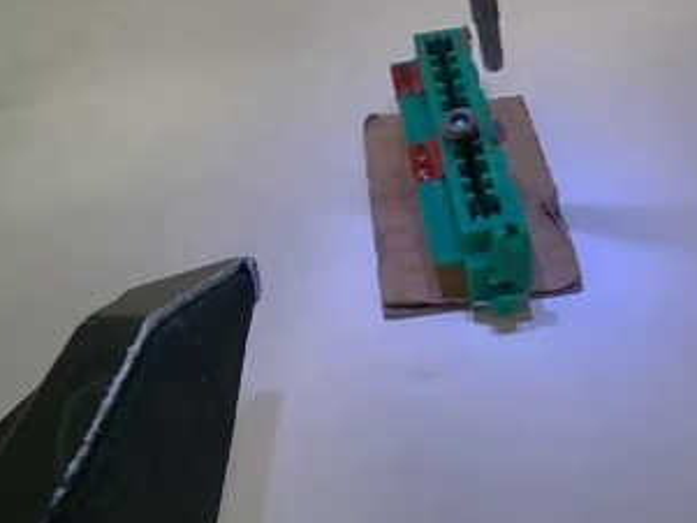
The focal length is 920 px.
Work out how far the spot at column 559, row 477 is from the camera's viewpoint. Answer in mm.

About 109 millimetres

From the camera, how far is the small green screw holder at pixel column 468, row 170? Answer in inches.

About 4.9 inches

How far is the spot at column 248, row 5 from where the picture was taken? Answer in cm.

About 18.2 centimetres

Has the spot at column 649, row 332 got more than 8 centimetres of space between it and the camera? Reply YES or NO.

YES

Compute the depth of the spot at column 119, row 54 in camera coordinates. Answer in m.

About 0.177 metres

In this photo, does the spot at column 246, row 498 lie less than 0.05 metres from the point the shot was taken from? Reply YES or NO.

NO

